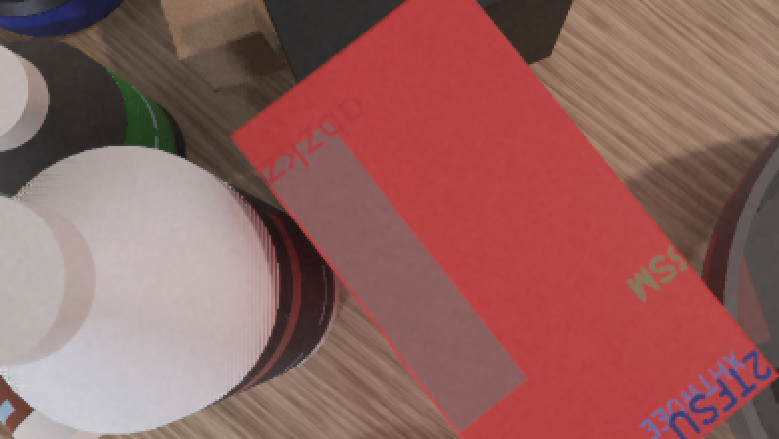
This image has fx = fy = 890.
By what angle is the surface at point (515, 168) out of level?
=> about 0°
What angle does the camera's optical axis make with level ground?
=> about 83°
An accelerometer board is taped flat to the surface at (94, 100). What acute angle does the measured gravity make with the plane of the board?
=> about 30°
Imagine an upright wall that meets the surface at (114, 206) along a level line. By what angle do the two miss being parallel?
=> about 27°
